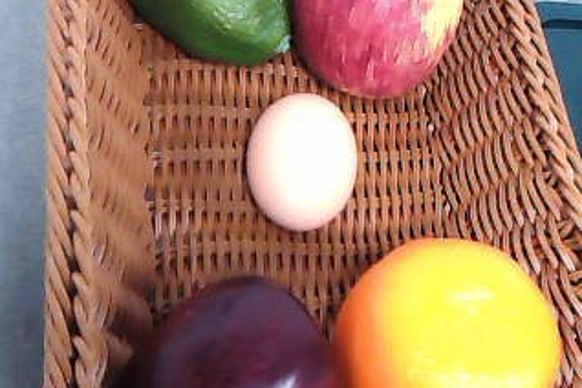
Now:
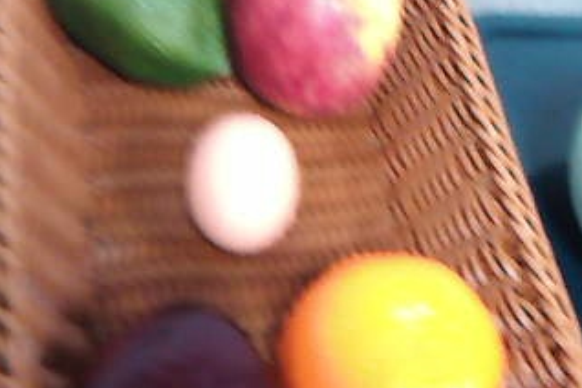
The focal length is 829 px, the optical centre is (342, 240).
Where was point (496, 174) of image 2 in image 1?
[555, 162]
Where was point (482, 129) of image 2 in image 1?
[541, 116]
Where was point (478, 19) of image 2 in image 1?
[539, 5]
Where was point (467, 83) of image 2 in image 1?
[527, 69]
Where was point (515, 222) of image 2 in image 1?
[572, 211]
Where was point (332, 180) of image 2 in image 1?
[387, 162]
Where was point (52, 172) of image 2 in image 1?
[117, 143]
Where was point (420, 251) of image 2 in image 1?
[473, 237]
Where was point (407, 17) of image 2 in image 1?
[467, 1]
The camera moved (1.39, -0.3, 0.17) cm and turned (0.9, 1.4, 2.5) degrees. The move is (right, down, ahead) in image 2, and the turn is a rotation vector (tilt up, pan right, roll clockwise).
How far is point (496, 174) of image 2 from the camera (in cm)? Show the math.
Match in image 1: (555, 162)
Lens distortion: small
Without the rotation = (555, 162) rotated by (-0.9, -1.4, -2.5) degrees = (530, 167)
Disparity in x = 530 − 496 = 34 px
Pixels from centre = 530 − 342 = 188 px
Depth = (focal length × move right − pixels from centre × move ahead) ÷ disparity = (829 × 1.39 − 188 × 0.17) ÷ 34 = (1152.31 − 31.96) ÷ 34 = 1120.35 ÷ 34 = 33.0 cm
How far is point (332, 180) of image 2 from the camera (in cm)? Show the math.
Match in image 1: (387, 162)
Lens distortion: small
Without the rotation = (387, 162) rotated by (-0.9, -1.4, -2.5) degrees = (364, 174)
Disparity in x = 364 − 332 = 32 px
Pixels from centre = 364 − 342 = 22 px
Depth = (focal length × move right − pixels from centre × move ahead) ÷ disparity = (829 × 1.39 − 22 × 0.17) ÷ 32 = (1152.31 − 3.74) ÷ 32 = 1148.57 ÷ 32 = 35.9 cm
